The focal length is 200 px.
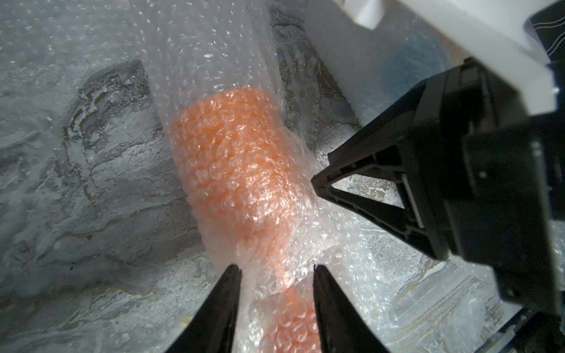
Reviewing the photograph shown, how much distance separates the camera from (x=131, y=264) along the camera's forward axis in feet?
0.539

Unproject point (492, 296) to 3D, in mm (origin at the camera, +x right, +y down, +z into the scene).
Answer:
(268, 151, 248)

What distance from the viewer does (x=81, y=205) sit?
0.163 metres

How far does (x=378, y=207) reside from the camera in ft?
0.440

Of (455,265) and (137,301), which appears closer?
(137,301)

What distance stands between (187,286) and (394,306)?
21.5 centimetres

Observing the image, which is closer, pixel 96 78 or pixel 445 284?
pixel 96 78

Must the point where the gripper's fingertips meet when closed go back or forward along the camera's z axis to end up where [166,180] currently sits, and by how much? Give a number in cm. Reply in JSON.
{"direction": "forward", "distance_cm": 8.6}

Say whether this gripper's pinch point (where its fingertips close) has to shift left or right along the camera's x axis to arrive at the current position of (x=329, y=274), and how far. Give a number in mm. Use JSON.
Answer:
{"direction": "right", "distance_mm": 22}

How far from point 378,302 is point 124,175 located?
0.272 meters

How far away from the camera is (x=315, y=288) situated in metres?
0.095

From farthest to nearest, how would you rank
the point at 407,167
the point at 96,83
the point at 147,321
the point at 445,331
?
the point at 445,331, the point at 96,83, the point at 147,321, the point at 407,167

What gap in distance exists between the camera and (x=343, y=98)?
0.801ft

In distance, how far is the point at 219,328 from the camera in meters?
0.067

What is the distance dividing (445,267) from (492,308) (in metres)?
0.082

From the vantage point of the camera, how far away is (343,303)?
2.74 inches

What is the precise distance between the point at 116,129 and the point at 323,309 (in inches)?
8.31

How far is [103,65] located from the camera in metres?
0.186

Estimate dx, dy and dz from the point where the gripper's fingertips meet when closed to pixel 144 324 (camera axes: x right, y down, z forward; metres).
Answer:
(-0.109, 0.069, 0.065)

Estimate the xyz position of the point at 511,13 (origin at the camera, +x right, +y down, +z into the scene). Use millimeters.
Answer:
(67, -41, 57)

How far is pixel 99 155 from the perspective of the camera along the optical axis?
0.566ft

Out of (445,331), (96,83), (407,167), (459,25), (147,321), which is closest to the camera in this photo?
(459,25)

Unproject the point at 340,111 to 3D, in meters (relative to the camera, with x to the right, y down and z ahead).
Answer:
(0.075, -0.064, 0.240)

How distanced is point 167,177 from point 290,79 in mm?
164

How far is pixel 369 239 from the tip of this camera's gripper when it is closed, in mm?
162

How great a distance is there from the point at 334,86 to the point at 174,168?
20.0 centimetres
